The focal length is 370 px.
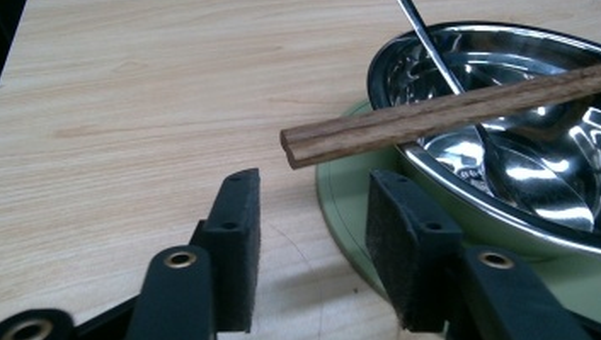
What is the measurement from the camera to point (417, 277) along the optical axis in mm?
79

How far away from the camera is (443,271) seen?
0.079m

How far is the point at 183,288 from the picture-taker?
0.059 meters

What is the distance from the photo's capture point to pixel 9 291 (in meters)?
0.139

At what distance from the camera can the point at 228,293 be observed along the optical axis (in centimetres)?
7.5

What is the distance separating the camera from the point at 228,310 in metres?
0.076

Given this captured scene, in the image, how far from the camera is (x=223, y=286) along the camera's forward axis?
74 mm
